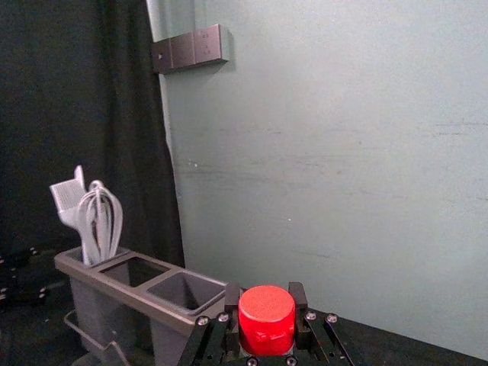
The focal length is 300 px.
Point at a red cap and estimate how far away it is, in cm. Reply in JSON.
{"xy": [267, 306], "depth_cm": 13.6}
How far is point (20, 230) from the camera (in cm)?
78.4
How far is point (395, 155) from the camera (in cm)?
64.5
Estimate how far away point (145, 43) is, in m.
0.90
